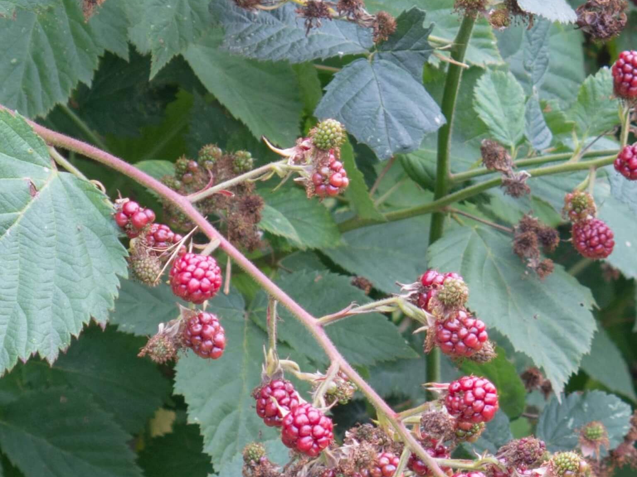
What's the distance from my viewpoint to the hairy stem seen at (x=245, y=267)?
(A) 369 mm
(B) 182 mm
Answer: A
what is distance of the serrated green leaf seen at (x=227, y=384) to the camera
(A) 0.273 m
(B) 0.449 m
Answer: B
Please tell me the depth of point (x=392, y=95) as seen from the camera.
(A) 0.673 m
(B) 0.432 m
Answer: B
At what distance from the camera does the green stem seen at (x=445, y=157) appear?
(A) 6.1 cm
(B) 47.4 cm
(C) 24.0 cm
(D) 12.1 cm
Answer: B
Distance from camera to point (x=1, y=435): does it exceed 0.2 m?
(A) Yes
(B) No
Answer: A
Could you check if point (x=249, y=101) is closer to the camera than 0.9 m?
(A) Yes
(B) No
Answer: A
